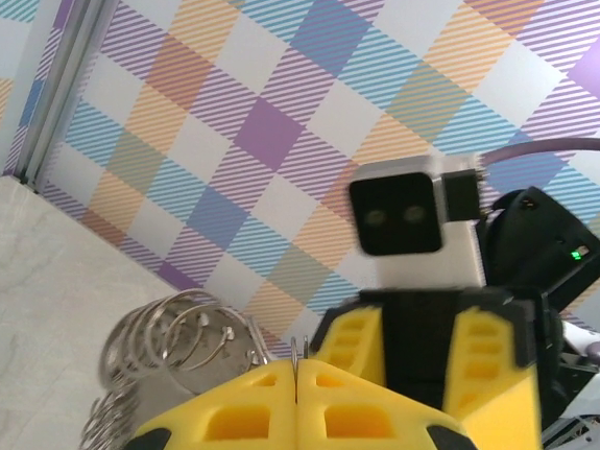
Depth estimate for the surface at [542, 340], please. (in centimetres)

approximately 18 cm

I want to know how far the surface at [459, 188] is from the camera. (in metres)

approximately 0.18 m

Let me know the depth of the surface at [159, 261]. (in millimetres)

approximately 771 mm

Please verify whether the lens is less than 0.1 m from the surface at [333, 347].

no

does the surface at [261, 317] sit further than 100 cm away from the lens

no

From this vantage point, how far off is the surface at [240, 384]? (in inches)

approximately 3 in

